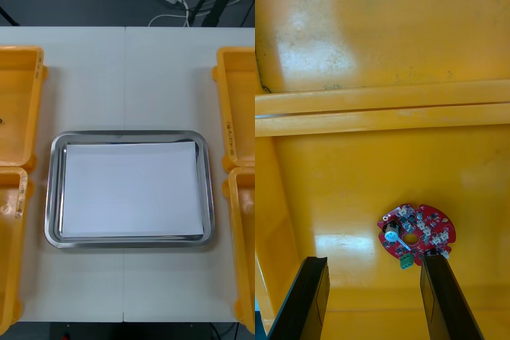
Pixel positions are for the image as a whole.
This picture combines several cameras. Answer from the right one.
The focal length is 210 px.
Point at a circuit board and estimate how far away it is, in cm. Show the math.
Position in the image: (417, 234)
Opposite edges: (381, 243), (452, 223)
Size in pixels = √((452 − 381)² + (243 − 223)²) = 74 px
True size ≈ 9.0 cm
Distance = focal length × true size / size in pixels = 210 × 9.0 / 74 = 25.5 cm
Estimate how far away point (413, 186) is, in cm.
24.4
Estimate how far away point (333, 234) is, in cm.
26.9
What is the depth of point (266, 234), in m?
0.217
